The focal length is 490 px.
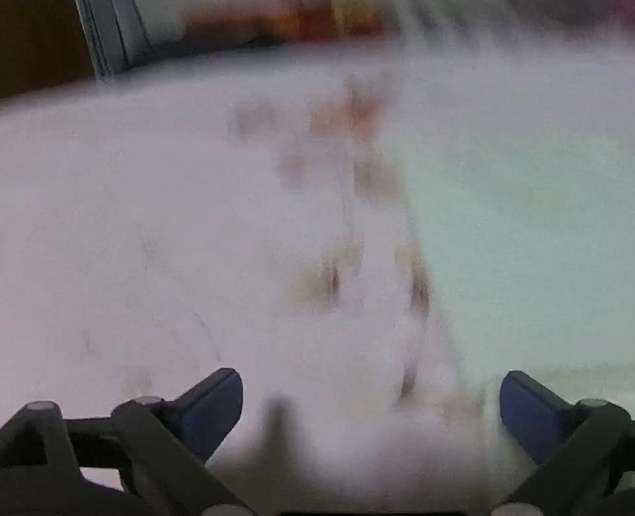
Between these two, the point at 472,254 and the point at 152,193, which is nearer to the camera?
the point at 472,254

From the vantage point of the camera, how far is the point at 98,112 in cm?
40.0

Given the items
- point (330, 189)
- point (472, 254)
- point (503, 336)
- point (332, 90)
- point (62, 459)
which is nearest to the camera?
point (62, 459)

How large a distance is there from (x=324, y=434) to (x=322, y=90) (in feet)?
0.89

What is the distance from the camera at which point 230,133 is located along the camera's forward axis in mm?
326

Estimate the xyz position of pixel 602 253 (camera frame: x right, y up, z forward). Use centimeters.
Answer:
(12.7, 0.2, 19.4)

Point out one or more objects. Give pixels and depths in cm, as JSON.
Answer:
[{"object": "floral bed", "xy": [54, 242], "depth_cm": 26.6}, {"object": "cloth", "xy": [616, 242], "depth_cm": 19.8}]

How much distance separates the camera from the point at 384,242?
0.22 meters

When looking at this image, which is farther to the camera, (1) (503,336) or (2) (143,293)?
(2) (143,293)

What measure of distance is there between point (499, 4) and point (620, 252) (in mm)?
1500

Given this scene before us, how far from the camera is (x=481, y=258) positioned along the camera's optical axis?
0.666 feet

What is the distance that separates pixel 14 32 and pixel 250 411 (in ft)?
6.74

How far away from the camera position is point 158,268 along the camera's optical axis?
0.762ft

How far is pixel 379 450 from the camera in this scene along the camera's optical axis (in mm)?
149

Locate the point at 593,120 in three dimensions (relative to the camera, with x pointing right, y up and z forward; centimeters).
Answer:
(18.4, 9.5, 28.6)

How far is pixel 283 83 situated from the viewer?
37.8 cm

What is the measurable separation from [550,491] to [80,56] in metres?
2.01

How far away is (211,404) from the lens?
12.2 centimetres
